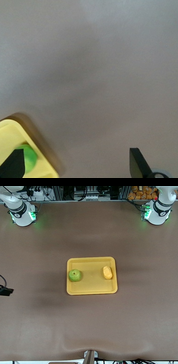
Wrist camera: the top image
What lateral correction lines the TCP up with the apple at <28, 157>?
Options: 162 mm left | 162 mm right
162 mm left
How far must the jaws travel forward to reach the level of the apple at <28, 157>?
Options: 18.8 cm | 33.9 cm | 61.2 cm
33.9 cm
